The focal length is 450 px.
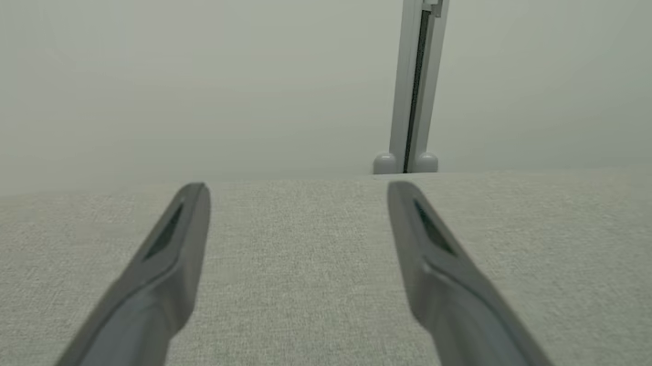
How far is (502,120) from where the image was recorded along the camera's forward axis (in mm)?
773

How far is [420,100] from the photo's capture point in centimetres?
74.9

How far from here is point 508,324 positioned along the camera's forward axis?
0.071 m

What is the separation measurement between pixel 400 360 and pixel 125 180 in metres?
0.648

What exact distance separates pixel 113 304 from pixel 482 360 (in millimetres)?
57

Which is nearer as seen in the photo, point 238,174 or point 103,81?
point 103,81

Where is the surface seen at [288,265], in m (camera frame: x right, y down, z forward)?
(-0.027, 0.057, 0.311)

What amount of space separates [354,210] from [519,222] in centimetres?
13.2

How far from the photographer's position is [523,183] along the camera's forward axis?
44.4 cm

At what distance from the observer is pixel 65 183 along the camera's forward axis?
29.29 inches

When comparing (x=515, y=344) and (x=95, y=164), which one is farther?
(x=95, y=164)

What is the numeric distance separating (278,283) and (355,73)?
487 millimetres

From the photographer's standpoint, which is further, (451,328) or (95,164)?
(95,164)

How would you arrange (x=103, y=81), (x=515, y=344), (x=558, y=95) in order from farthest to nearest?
1. (x=558, y=95)
2. (x=103, y=81)
3. (x=515, y=344)

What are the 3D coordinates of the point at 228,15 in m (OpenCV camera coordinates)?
(-0.144, -0.248, 0.644)

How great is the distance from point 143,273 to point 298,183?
14.33 inches

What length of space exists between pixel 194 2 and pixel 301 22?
0.159 m

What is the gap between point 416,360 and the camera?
0.794 ft

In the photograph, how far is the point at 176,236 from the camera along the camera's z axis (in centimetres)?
8.5

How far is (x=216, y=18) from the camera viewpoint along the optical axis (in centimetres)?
64.5

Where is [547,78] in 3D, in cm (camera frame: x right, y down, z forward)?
(36.4, -17.2, 74.2)

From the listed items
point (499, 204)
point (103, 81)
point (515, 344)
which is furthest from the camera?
point (103, 81)

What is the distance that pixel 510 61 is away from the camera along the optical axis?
2.372 feet
